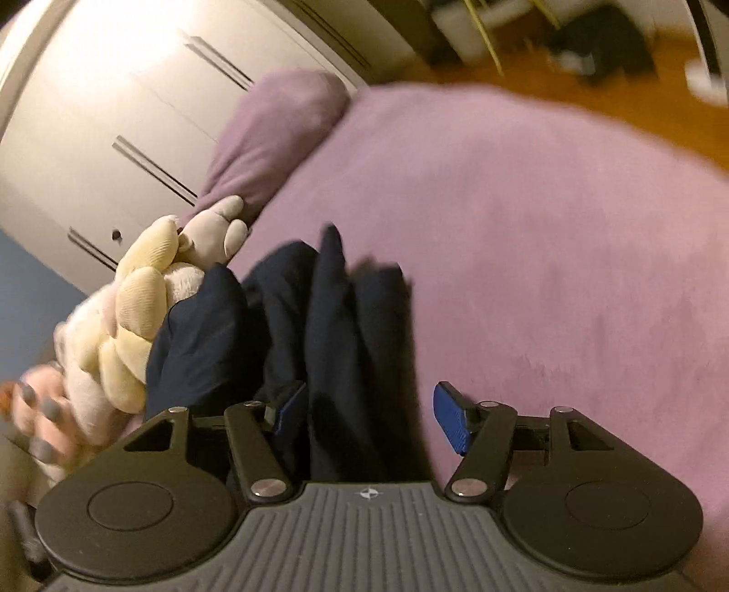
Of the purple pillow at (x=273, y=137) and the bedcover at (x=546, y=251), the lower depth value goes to the bedcover.
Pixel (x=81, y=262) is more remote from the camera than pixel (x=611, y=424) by 185.0 cm.
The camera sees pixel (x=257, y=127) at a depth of 70.9 cm.
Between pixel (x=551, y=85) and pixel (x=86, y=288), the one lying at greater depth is pixel (x=86, y=288).
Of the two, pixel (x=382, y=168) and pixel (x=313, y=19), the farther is pixel (x=313, y=19).
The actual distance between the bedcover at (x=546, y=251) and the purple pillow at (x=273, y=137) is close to 72.5 cm.
